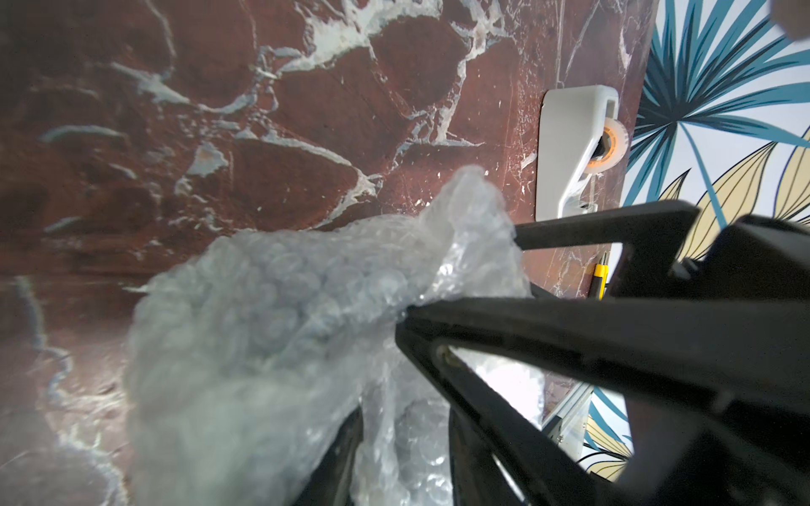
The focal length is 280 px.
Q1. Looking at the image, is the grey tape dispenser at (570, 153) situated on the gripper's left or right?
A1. right

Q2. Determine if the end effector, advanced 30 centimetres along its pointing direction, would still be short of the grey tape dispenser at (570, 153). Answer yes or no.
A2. no

